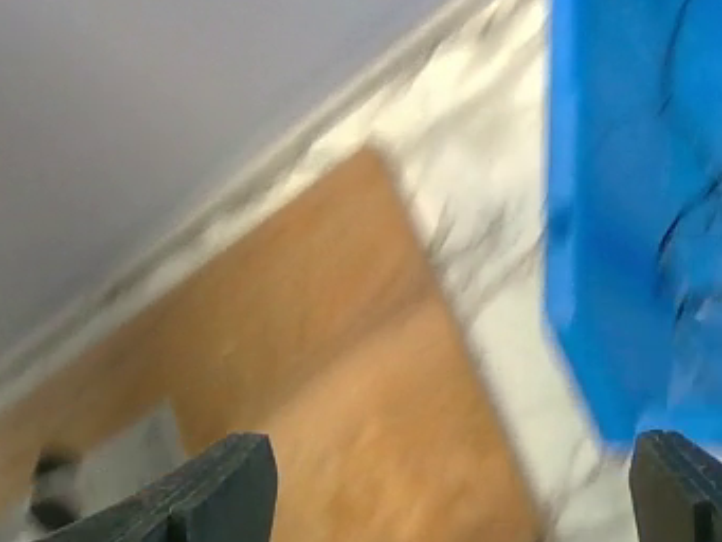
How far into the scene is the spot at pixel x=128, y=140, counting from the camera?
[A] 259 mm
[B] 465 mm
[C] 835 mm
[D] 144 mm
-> B
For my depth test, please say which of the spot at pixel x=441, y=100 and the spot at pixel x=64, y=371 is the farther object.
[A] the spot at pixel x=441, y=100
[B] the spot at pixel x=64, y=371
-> B
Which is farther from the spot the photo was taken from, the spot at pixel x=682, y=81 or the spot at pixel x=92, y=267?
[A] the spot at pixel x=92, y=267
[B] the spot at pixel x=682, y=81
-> A
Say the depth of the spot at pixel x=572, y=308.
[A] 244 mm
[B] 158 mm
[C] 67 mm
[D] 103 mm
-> A
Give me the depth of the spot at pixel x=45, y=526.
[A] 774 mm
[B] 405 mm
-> B
